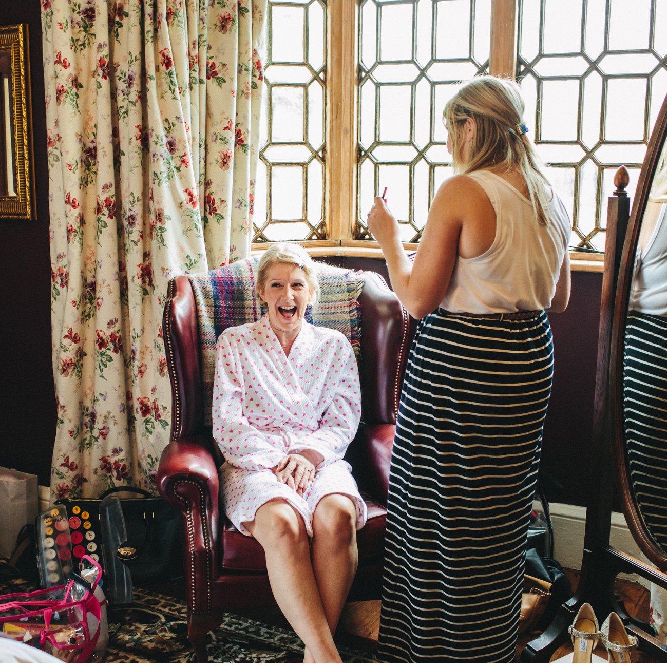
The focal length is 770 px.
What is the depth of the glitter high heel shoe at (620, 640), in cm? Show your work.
Edge pixels: (610, 612), (629, 663)
True size across the line of sight: about 13.3 cm
Size in pixels = sqrt((629 - 610)^2 + (663 - 612)^2) = 54 px
Distance = focal length * true size / size in pixels = 770 * 13.3 / 54 = 189.6 cm
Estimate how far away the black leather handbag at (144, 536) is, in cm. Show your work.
Edge pixels: (127, 486), (166, 582)
True size across the line of sight: about 33.7 cm
Size in pixels = sqrt((166 - 127)^2 + (582 - 486)^2) = 104 px
Distance = focal length * true size / size in pixels = 770 * 33.7 / 104 = 249.5 cm
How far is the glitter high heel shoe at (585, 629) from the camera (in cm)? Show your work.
Edge pixels: (583, 603), (585, 663)
True size across the line of sight: about 14.3 cm
Size in pixels = sqrt((585 - 583)^2 + (663 - 603)^2) = 60 px
Distance = focal length * true size / size in pixels = 770 * 14.3 / 60 = 183.5 cm
